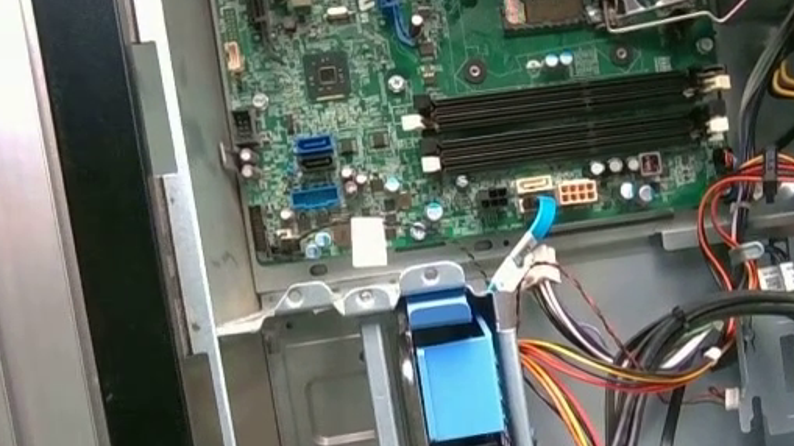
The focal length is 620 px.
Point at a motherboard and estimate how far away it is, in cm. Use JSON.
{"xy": [429, 74], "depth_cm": 30.1}
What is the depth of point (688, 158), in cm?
31.3
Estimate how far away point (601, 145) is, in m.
0.305
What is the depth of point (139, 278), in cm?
14.3
